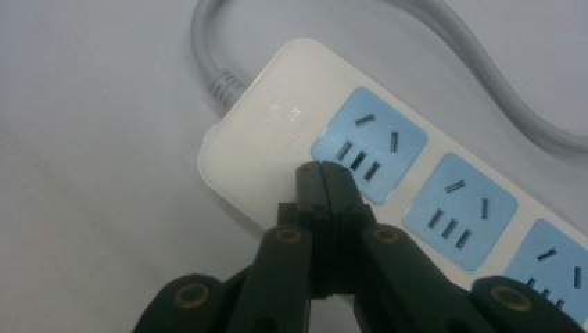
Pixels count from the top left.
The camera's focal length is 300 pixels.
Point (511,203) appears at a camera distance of 11 centimetres.
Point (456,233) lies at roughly 11 centimetres from the camera.
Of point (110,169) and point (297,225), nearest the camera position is point (297,225).
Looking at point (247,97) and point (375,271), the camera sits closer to point (375,271).
